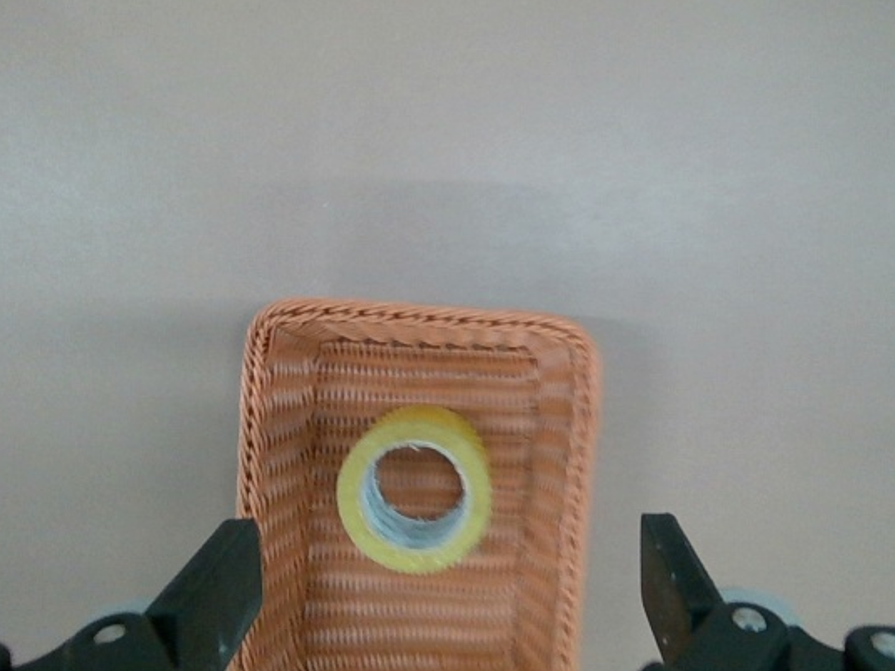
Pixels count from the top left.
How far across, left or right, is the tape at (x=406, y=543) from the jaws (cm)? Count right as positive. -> -4.9
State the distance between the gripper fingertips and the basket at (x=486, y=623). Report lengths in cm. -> 40.3
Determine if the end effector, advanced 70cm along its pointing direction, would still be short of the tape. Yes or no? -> No.
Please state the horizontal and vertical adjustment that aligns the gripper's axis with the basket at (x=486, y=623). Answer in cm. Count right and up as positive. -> (0.9, -24.3)
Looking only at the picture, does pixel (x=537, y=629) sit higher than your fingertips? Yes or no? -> No.
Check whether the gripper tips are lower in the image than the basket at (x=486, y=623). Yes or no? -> No.
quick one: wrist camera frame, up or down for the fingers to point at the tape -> down
